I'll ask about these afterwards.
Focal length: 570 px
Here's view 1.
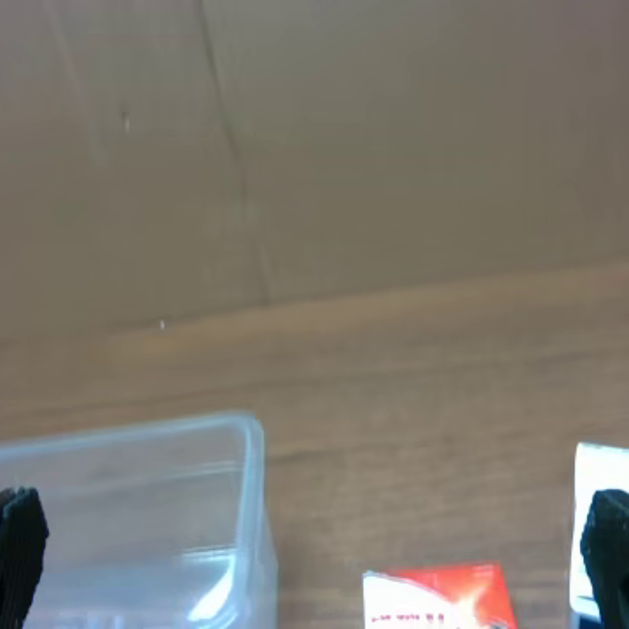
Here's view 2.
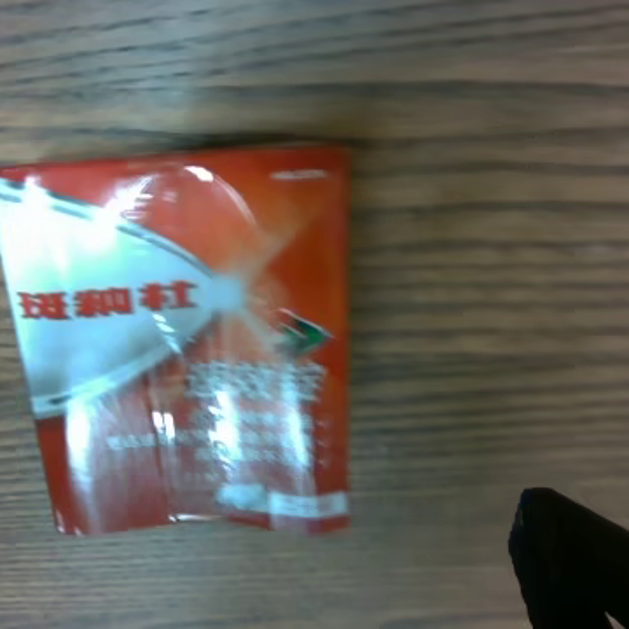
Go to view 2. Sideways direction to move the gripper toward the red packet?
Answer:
left
